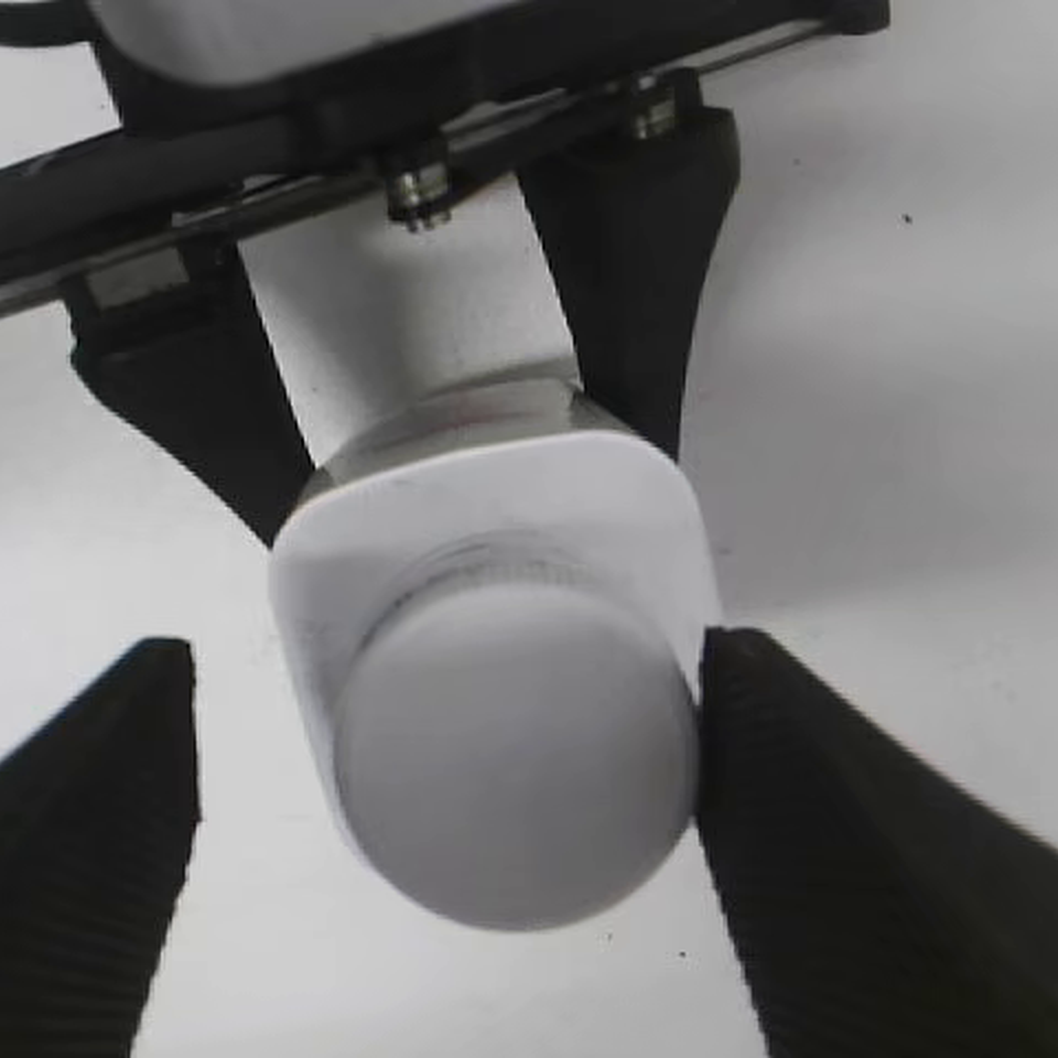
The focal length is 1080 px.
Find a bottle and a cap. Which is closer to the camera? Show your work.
Bottle: at (488, 519), depth ≈ 13.3 cm
Cap: at (510, 761), depth ≈ 10.9 cm
Compare the depths: 10.9 < 13.3
Closer: cap
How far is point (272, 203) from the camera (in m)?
0.168
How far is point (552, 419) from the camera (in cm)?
14.8
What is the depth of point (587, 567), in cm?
12.0
